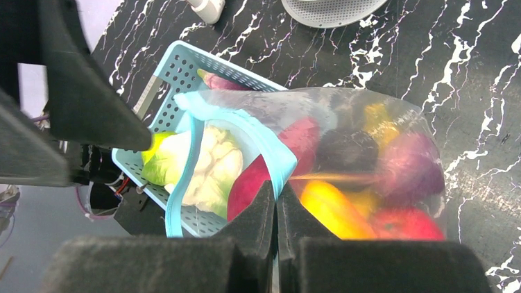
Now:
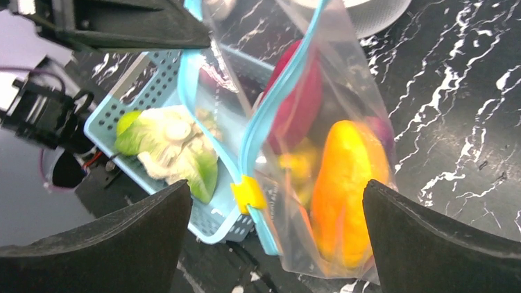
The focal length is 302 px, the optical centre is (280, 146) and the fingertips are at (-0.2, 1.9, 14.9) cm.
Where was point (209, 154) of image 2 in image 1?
[231, 179]
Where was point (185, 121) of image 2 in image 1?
[205, 151]
